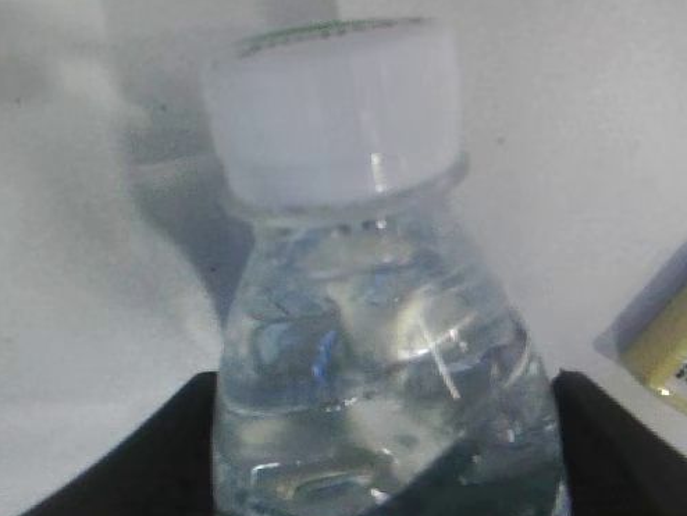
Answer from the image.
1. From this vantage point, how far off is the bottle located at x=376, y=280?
11.9 cm
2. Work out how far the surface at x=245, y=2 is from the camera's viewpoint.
10.9 cm
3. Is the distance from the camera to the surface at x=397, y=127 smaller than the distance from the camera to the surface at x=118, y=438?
yes
